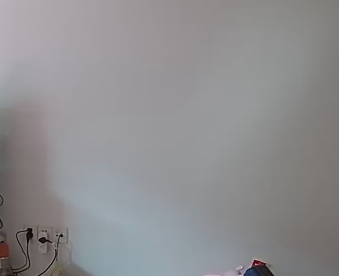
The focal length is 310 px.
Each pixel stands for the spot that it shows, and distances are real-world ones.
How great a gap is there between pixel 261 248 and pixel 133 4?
152.8cm

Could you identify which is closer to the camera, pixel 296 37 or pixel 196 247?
pixel 196 247

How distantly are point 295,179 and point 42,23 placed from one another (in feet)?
5.51

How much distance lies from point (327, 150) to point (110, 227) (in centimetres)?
130.3

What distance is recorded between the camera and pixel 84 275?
1490 millimetres

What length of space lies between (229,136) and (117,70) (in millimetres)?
684

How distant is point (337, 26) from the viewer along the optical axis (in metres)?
1.77

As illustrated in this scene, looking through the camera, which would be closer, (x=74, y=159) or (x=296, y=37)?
(x=74, y=159)

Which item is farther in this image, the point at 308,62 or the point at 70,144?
the point at 308,62

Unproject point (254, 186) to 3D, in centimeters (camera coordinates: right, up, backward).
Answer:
(45.5, -24.1, -161.0)

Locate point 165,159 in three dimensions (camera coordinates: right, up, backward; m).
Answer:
(-0.018, -0.107, -1.595)

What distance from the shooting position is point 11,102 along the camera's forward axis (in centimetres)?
157.8

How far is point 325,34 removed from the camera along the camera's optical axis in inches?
69.28

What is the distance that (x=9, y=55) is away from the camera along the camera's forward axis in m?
1.61

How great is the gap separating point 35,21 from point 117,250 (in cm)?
139.2

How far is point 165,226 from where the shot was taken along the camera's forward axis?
5.092 ft

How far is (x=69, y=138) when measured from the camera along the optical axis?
61.94 inches

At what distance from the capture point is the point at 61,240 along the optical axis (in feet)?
4.93

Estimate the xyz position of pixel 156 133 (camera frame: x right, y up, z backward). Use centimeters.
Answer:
(-6.5, 2.5, -160.9)

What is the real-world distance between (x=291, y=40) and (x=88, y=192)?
1.47 m

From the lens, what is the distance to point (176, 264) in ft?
5.02
